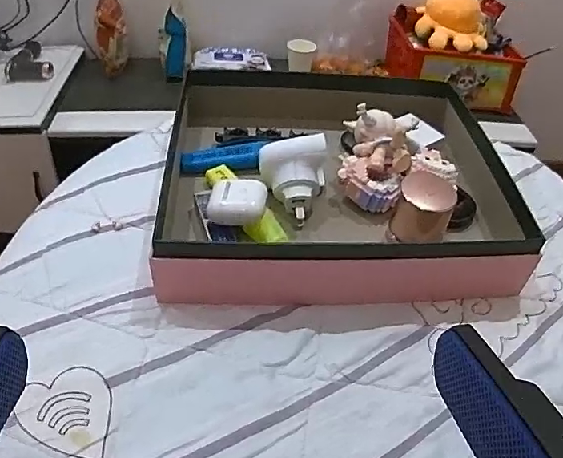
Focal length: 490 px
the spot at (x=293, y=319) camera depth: 34 cm
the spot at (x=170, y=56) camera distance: 112 cm
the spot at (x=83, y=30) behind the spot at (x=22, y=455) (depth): 95 cm
